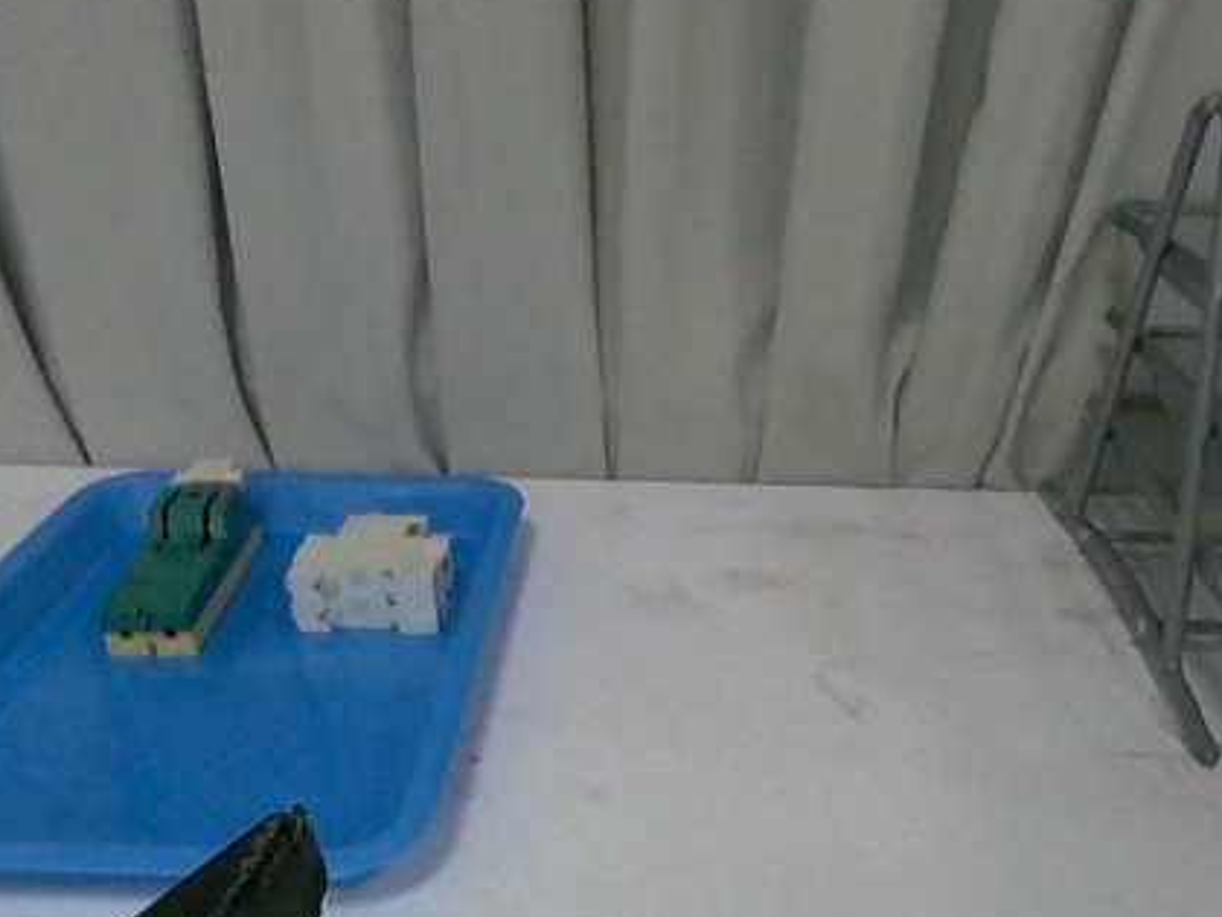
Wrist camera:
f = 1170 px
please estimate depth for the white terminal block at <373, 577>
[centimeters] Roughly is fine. 59 cm.
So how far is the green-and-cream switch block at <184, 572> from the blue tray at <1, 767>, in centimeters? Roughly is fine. 13 cm.
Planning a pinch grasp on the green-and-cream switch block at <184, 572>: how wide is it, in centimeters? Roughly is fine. 5 cm.
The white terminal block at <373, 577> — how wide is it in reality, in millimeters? 83 mm.
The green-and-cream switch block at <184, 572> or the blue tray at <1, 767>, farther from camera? The green-and-cream switch block.
